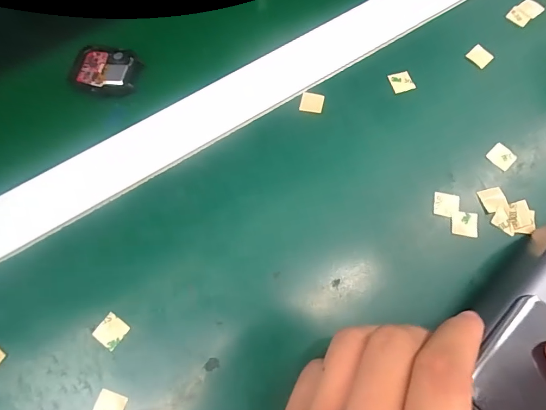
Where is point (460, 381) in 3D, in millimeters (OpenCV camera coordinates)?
(66, 62, 132)

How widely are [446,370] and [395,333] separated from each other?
0.073ft

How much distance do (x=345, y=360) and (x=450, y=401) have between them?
0.04 m

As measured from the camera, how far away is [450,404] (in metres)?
0.13

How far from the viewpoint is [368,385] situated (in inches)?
5.63

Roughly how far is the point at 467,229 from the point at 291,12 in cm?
67.6

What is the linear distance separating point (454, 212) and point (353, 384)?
0.13 metres

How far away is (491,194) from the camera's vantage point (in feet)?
0.77

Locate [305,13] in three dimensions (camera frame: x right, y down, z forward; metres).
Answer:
(0.065, -0.391, 0.759)

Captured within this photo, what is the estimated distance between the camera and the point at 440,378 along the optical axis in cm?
13.2

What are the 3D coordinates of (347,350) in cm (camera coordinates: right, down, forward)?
(3.2, 6.2, 15.9)

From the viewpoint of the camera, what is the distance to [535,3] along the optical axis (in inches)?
11.43

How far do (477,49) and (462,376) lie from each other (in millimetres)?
240

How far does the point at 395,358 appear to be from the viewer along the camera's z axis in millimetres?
143

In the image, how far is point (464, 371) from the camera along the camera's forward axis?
0.13m

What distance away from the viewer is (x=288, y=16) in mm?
758

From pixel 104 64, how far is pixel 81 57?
1.8 centimetres

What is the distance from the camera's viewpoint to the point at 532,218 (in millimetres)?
229
